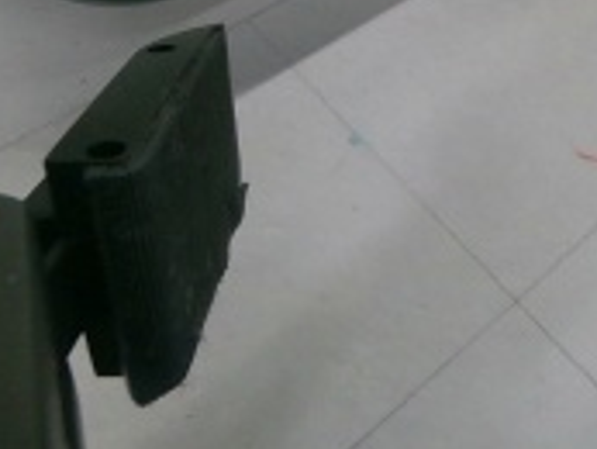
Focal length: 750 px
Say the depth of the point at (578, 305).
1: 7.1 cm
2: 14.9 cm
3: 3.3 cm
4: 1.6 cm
2
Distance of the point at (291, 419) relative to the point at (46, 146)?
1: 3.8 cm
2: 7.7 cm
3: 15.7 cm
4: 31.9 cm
2
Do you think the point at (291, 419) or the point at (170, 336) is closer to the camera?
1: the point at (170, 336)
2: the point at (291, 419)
1
